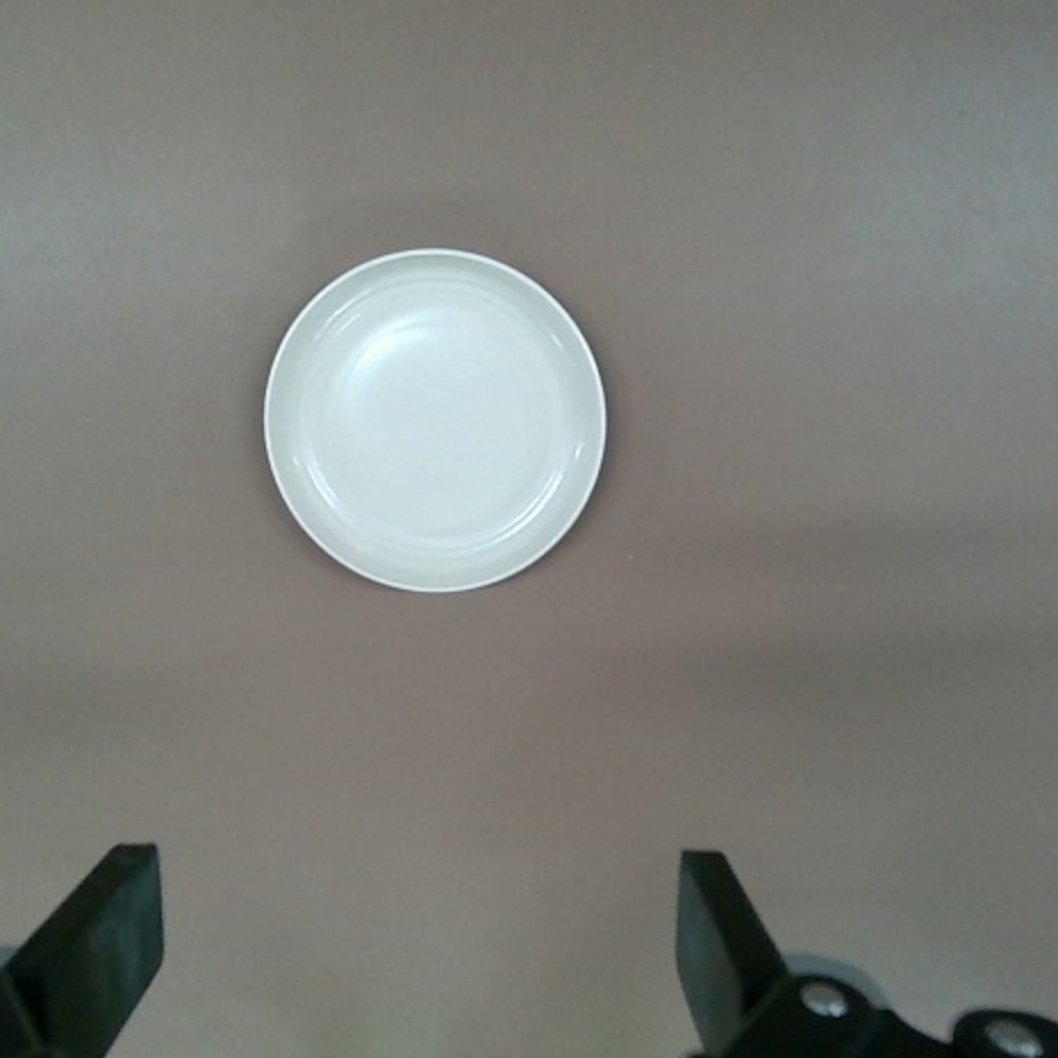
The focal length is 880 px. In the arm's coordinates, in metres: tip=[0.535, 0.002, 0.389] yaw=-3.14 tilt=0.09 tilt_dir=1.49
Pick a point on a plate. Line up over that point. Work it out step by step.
Plate: at (437, 408)
Spot straight below the gripper: (466, 519)
Error right in the image ≈ -0.016 m
Error up in the image ≈ 0.067 m
Image right, in the arm's axes = (cos(yaw), sin(yaw)) = (cos(-3.14), sin(-3.14)) = (-1.000, -0.002)
Image up, in the arm's axes = (-sin(yaw), cos(yaw)) = (0.002, -1.000)
Move = error right × image right + error up × image up = -0.016 × (-1.000, -0.002) + 0.067 × (0.002, -1.000) = (0.016, -0.067) m
New position = tip + move = (0.535, 0.002) + (0.016, -0.067) = (0.551, -0.065) m
Length of the move = √(0.016² + (-0.067)²) = 0.069 m
Lined up before moving (within 0.02 m)? 0.069 ≥ 0.02, so no
